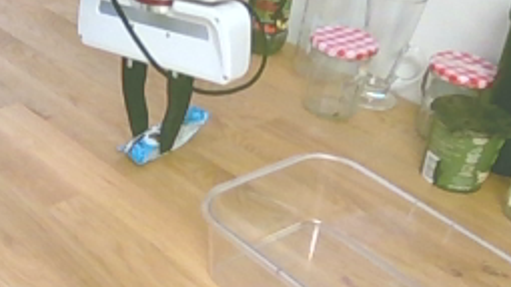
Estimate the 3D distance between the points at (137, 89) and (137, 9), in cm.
8.7
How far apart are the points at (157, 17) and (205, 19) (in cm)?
6.2
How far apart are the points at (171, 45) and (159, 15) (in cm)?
3.2
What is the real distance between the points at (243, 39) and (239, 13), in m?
0.025
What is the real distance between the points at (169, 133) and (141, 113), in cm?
5.0
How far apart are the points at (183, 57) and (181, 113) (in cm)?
6.6
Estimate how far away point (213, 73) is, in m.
0.764
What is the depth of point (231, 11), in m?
0.738
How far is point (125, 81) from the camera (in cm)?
84.6
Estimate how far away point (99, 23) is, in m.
0.828
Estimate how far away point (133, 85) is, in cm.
84.1
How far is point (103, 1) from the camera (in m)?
0.817
